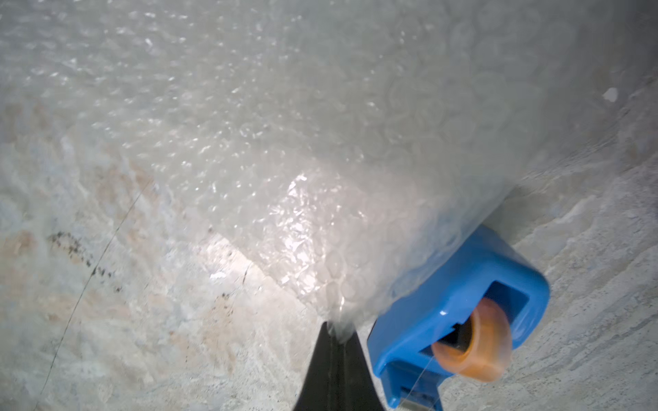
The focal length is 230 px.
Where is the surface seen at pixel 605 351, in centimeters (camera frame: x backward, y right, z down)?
(-18.9, 22.2, 11.3)

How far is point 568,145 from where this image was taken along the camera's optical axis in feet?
0.47

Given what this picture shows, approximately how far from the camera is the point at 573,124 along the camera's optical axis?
14.1 centimetres

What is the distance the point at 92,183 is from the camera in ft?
0.50

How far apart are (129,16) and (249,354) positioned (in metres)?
0.22

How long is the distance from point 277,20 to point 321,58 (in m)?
0.03

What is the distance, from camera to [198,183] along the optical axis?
0.15 m

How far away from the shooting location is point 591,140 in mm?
143

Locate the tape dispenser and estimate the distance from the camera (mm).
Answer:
[445,284], 121 mm

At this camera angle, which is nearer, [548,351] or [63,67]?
[63,67]

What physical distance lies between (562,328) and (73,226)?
14.72 inches

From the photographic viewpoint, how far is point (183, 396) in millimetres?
207

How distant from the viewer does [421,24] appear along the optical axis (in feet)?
0.40

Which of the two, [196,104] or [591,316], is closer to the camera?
[196,104]

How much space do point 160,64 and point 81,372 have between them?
25.2cm

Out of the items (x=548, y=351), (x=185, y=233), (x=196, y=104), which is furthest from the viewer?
(x=548, y=351)

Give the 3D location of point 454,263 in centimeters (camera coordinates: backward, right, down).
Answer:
(-12.4, 6.4, 3.0)

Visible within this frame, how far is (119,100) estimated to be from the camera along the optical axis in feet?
0.44
